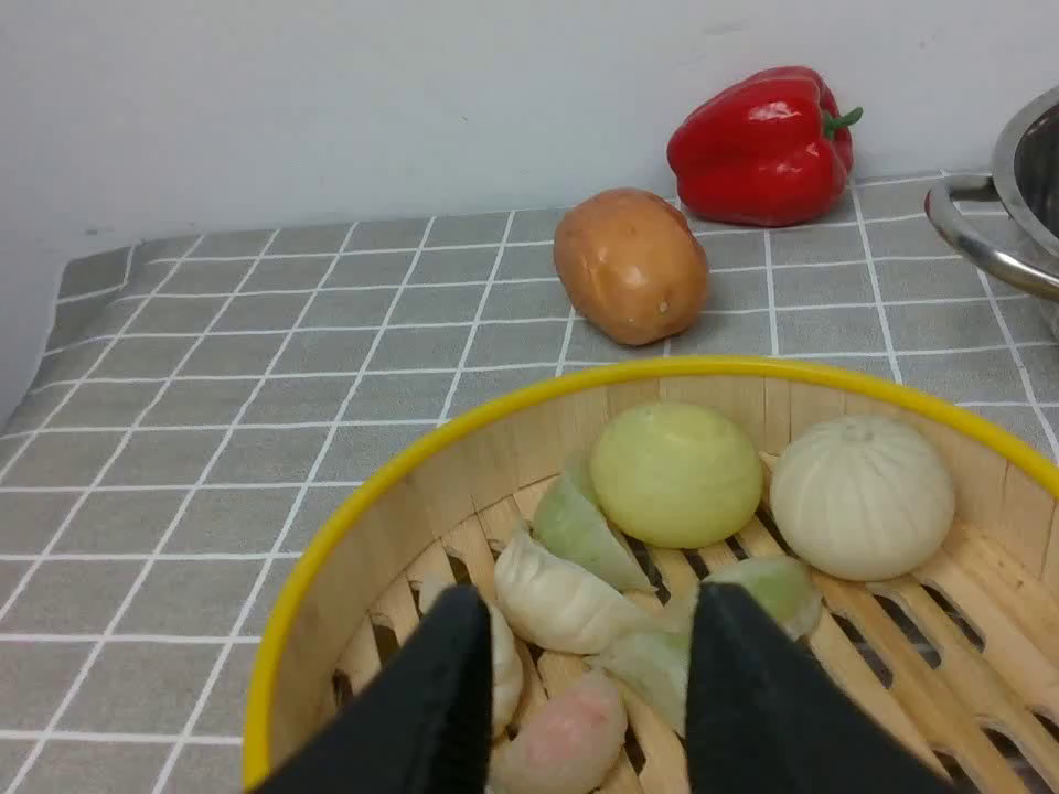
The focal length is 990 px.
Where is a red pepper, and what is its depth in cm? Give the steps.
Pixel: (757, 142)
Opposite edges: (676, 179), (847, 127)
Span in the image = sqrt((847 - 676)**2 + (179 - 127)**2) = 179 px
Actual span ~ 8.6 cm
Depth = focal length * actual span / span in the image = 990 * 8.6 / 179 = 47.6 cm
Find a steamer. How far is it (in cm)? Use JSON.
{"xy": [521, 440], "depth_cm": 34.7}
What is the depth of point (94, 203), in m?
0.589
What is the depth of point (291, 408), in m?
0.436
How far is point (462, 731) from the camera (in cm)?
9.1
